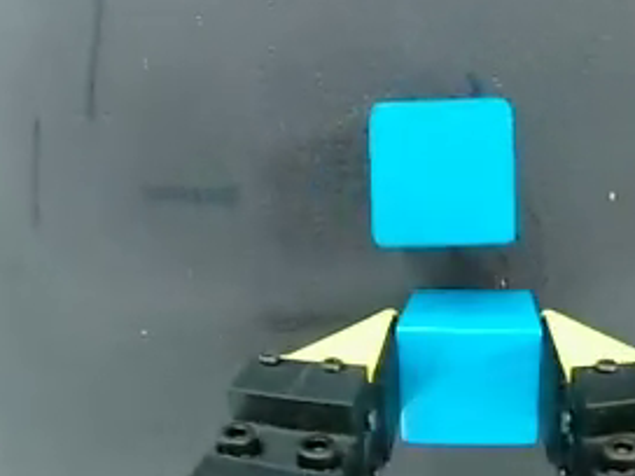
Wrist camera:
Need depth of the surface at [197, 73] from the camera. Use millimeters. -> 146 mm
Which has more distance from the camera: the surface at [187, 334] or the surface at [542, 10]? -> the surface at [187, 334]
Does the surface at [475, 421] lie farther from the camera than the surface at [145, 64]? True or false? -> false
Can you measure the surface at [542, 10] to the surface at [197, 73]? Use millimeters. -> 106 mm
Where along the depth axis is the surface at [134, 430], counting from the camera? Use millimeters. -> 177 mm
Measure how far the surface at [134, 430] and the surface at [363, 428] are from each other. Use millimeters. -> 134 mm
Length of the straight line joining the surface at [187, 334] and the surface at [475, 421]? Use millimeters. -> 98 mm
